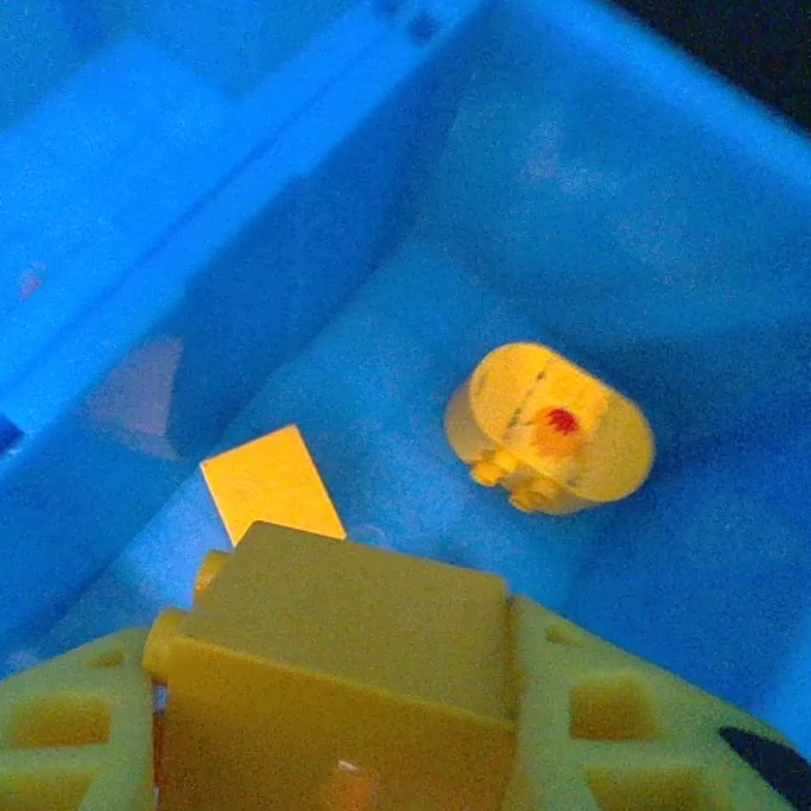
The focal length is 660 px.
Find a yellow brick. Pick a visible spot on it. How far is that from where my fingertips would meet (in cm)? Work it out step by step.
Where the fingertips would meet: at (324, 658), depth ≈ 9.3 cm
Yellow brick: at (266, 480), depth ≈ 19.9 cm
Ahead = object depth - fingertip depth = 19.9 - 9.3 = 10.6 cm
Right of the fingertips ≈ -1.6 cm
Down from the fingertips ≈ -1.4 cm
Straight-line distance = √(ahead² + right² + down²) = √(10.6² + (-1.6)² + (-1.4)²) = 10.8 cm
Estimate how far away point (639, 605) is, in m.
0.18
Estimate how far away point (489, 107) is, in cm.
19.1
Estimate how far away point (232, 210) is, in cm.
13.8
